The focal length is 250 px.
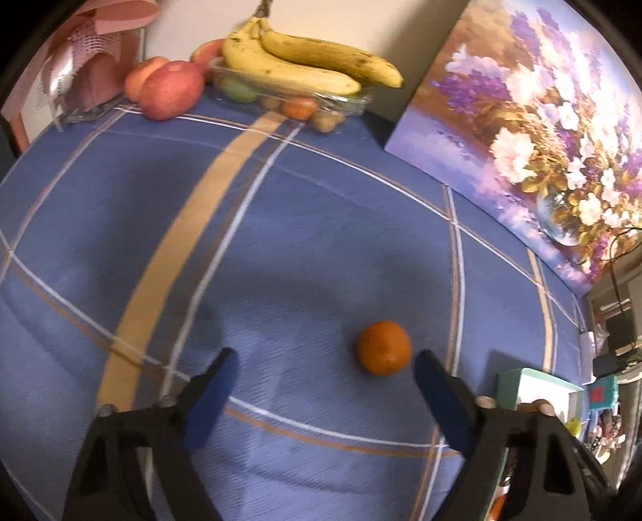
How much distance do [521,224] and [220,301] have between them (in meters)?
0.41

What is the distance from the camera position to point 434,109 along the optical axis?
0.21 m

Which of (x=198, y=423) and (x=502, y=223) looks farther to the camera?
(x=502, y=223)

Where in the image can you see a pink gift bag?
[92,60]

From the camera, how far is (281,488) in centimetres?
10.9

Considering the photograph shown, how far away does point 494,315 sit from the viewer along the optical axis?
0.696ft

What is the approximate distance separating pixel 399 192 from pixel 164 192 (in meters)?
0.22

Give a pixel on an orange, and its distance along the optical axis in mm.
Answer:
(384,347), 138 mm

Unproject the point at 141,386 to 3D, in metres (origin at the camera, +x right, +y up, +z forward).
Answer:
(-0.109, -0.063, 0.107)

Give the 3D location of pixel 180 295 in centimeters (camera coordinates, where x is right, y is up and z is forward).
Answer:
(-9.1, -0.9, 13.6)

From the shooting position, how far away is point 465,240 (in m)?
0.24

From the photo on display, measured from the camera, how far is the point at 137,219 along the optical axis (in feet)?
0.47

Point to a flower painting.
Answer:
(533, 132)

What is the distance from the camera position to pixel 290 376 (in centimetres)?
13.9

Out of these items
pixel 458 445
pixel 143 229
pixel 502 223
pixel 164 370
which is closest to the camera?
pixel 458 445

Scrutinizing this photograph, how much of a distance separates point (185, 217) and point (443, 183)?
0.965ft

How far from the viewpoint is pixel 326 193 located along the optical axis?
0.659ft

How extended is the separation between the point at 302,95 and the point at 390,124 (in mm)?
161

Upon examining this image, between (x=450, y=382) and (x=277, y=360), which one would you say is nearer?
(x=450, y=382)

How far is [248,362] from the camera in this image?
13.5cm
